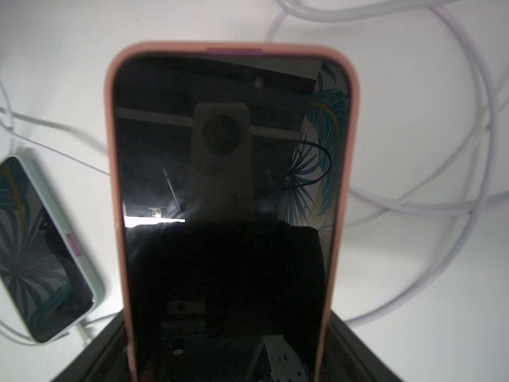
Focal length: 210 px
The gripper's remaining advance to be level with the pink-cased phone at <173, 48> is 0.6 centimetres.
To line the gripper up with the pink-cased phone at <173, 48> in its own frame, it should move 1.5 centimetres to the left and 9.4 centimetres up.
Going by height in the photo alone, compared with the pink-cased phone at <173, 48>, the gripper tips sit lower.
